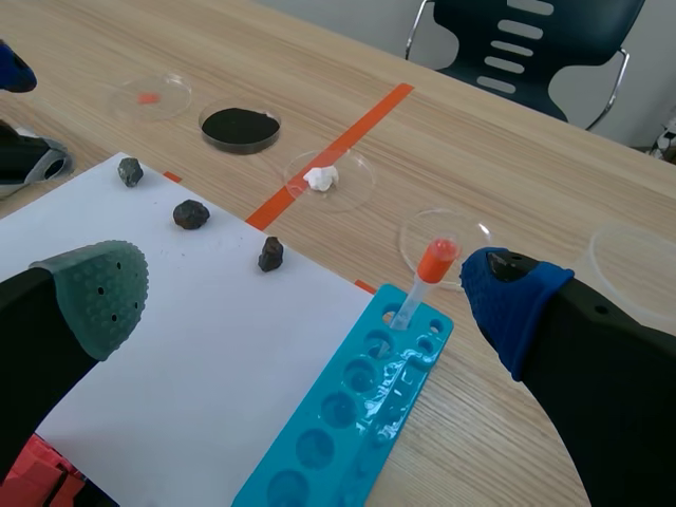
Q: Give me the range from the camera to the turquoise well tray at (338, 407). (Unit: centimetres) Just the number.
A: 21.4
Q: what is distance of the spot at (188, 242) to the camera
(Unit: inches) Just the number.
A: 13.9
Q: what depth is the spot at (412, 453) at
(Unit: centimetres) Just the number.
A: 26.8
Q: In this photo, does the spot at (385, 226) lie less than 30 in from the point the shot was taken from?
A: yes
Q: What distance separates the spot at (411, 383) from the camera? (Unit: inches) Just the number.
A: 9.1
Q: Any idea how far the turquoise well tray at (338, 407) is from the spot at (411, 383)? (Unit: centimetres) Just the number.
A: 4.4
